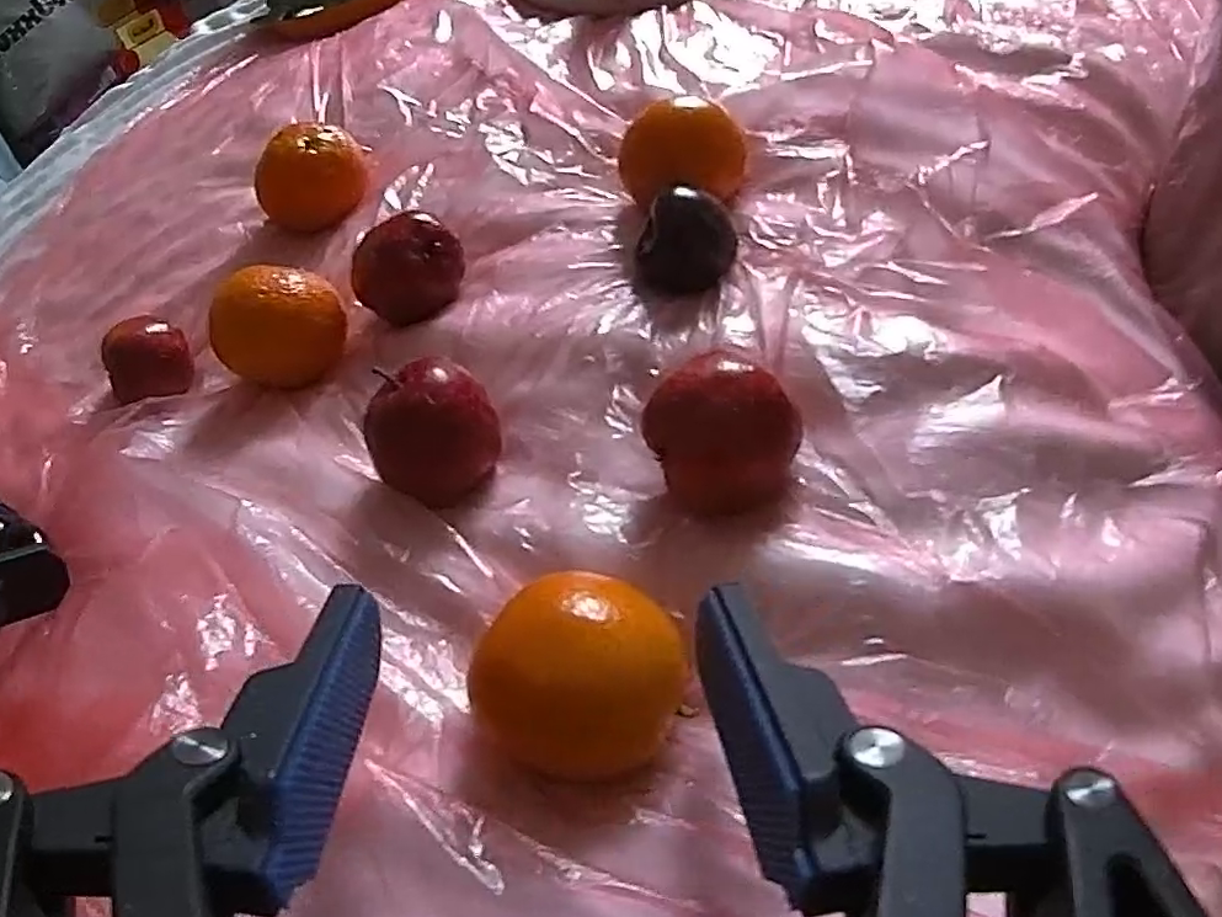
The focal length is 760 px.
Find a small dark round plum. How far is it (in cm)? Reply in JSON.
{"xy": [684, 252], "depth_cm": 20.1}
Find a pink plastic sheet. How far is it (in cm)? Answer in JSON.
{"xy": [1034, 553], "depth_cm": 12.7}
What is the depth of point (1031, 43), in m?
0.242
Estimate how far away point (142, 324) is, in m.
0.239
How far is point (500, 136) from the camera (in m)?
0.281
